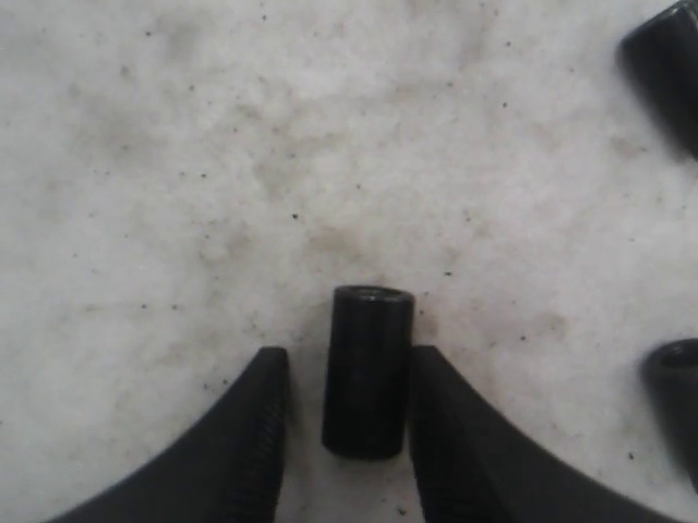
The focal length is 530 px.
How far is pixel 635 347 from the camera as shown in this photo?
0.424 ft

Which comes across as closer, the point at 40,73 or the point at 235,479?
the point at 235,479

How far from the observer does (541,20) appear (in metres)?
0.123

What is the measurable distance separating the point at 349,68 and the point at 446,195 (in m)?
0.036

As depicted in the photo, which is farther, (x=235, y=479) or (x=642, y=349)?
(x=642, y=349)

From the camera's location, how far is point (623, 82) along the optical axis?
12.6 centimetres

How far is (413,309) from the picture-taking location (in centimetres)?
11.4

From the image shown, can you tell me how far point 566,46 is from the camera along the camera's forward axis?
4.89 inches

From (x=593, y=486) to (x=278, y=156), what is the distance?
0.280 ft

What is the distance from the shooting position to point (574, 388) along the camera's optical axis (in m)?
0.128

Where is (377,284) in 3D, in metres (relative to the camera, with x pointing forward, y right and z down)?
(0.123, 0.006, 0.011)

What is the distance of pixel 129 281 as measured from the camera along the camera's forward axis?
0.118 metres

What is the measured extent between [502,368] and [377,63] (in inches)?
3.00

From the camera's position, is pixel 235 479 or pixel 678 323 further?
pixel 678 323

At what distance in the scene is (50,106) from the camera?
115mm

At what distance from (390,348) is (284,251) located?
0.033 metres

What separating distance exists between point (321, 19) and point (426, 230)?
0.053m

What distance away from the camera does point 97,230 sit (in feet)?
0.383

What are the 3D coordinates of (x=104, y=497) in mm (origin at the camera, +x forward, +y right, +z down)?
(64, -29, 31)

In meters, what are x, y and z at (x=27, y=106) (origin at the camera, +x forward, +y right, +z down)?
(0.114, -0.068, -0.028)

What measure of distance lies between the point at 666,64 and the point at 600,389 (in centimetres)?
7.5
